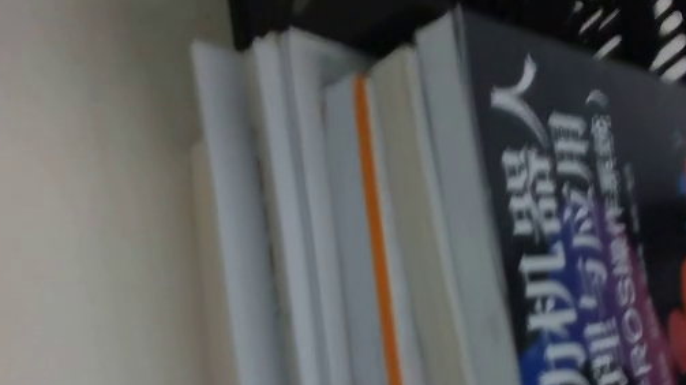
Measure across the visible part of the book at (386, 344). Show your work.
Physical span: about 2.3 cm
Edge pixels: (351, 349), (417, 340)
Span in the image = sqrt((417 - 351)^2 + (349 - 340)^2) = 67 px
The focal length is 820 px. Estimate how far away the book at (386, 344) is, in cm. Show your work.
Distance from the camera = focal length * physical span / span in the image = 820 * 2.3 / 67 = 28.1 cm
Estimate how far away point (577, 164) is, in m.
0.32
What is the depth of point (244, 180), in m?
0.28
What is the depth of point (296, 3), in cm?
31.9
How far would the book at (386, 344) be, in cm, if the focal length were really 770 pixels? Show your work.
Distance from the camera = focal length * physical span / span in the image = 770 * 2.3 / 67 = 26.4 cm
